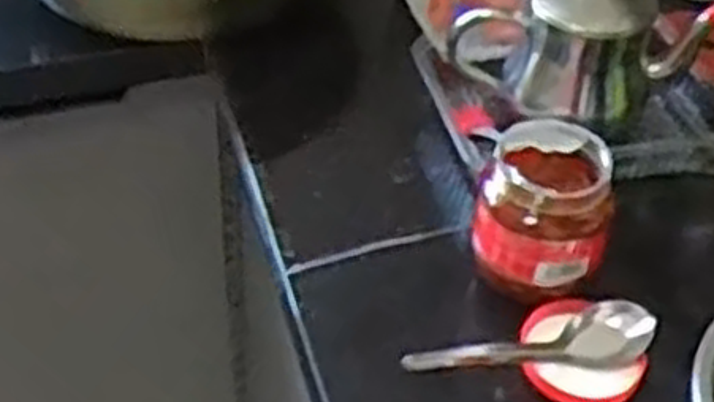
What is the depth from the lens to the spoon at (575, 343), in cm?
67.2
